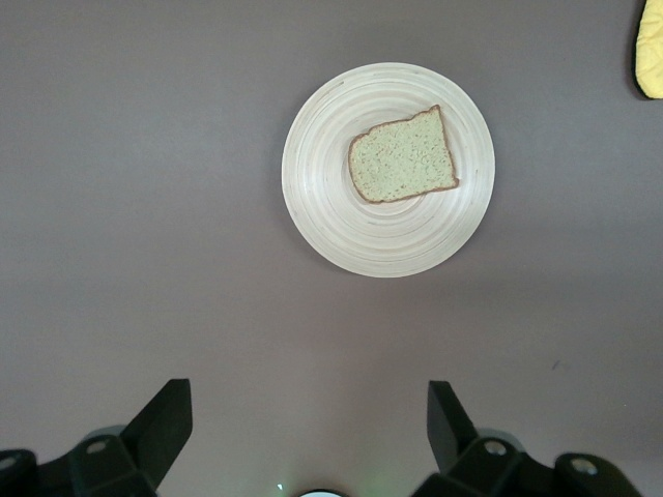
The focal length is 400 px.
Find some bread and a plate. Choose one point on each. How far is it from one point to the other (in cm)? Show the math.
Bread: at (399, 161), depth ≈ 57.1 cm
Plate: at (395, 238), depth ≈ 60.4 cm
Offset across the image ≈ 10.9 cm
Depth offset = 60.4 − 57.1 = 3.3 cm
Total distance = √(offset across the image² + depth offset²) = √(10.9² + 3.3²) = 11.4 cm
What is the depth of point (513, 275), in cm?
63.1
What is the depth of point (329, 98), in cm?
55.7
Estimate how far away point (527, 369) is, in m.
0.657
